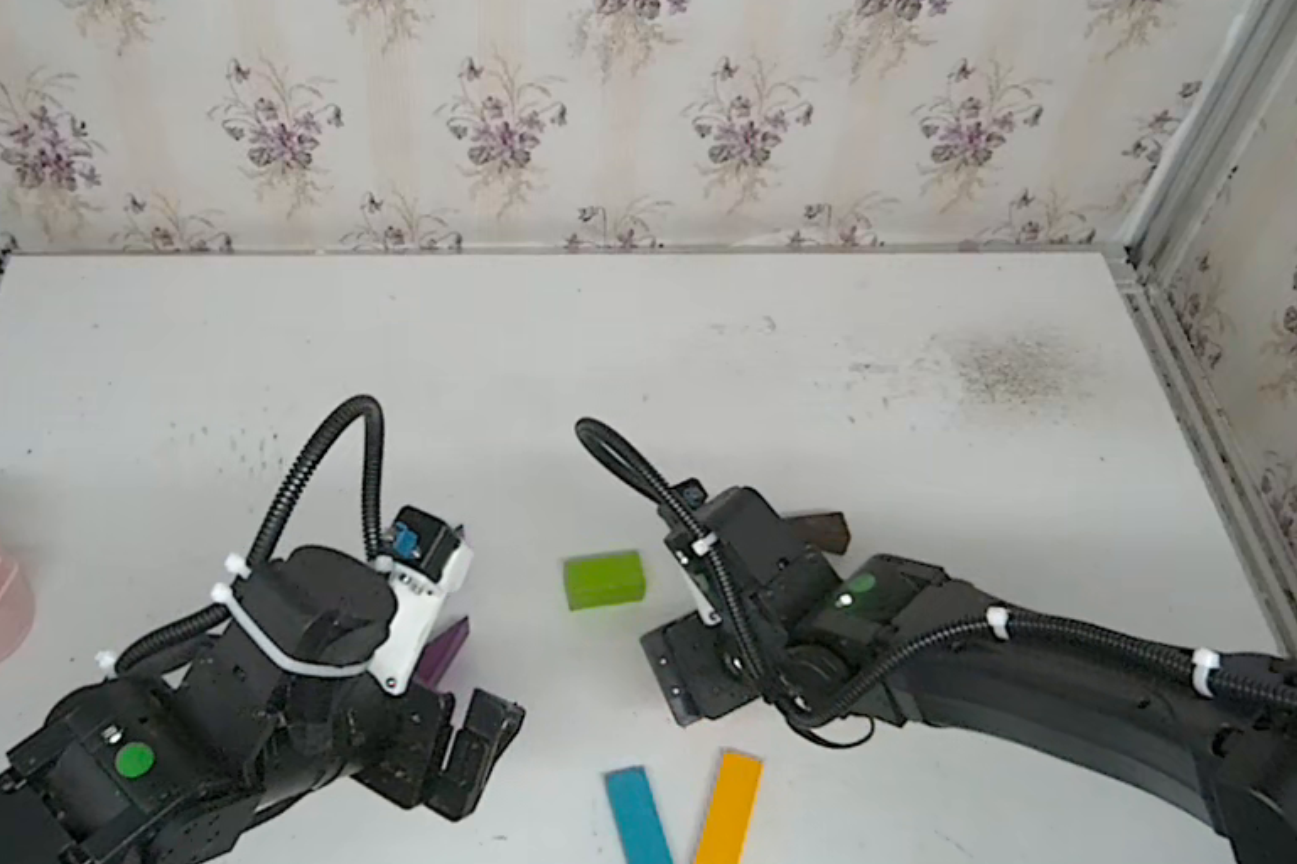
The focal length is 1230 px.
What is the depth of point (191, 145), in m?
1.17
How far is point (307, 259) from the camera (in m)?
1.25
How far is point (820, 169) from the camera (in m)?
1.20
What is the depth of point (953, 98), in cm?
115.1
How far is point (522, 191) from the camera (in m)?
1.22
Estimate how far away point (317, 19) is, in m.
1.07
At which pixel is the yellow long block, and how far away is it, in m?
(726, 822), 0.875 m
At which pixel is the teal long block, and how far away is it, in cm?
(631, 797), 87.3 cm
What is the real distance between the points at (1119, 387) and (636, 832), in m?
0.62
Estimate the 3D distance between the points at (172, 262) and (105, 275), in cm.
6.7
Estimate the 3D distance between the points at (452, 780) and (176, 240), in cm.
76.0
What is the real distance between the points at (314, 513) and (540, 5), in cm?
65.5
